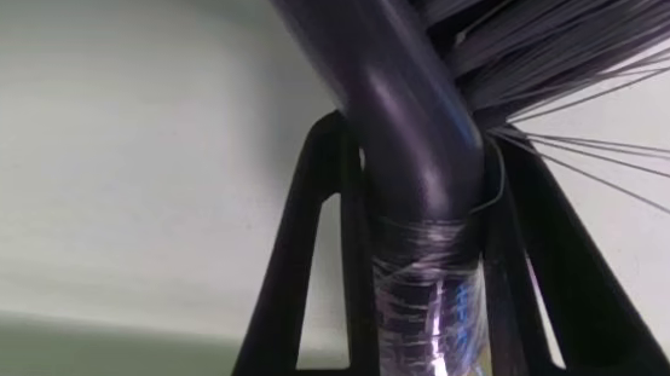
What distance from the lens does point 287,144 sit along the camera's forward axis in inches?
5.89

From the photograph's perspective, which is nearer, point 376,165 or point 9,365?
point 376,165

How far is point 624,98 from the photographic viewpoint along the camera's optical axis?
16.1 cm

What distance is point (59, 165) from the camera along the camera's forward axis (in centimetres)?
14.1

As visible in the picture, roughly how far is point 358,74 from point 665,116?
0.080m

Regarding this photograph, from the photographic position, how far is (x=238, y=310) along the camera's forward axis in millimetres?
172

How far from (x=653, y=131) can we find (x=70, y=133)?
120 millimetres

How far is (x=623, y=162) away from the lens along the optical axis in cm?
17.2

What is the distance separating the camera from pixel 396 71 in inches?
4.91

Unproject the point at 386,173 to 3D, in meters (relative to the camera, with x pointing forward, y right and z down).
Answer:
(0.133, 0.009, -0.003)

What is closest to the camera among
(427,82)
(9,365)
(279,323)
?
(279,323)

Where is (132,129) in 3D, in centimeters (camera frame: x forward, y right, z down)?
(14.0, -3.6, -1.1)

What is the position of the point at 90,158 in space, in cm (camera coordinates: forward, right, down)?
(14.2, -4.4, -0.5)

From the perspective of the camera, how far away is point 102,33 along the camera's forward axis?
12.9 centimetres

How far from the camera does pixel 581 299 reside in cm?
10.9

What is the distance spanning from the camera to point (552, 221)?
0.123m

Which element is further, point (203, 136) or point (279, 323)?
point (203, 136)

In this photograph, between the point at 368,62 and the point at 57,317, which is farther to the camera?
the point at 57,317

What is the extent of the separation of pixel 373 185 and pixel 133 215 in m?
0.048

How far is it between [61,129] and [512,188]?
0.079 metres

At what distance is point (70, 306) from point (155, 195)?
1.27 inches

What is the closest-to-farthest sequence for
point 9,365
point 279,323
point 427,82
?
1. point 279,323
2. point 427,82
3. point 9,365
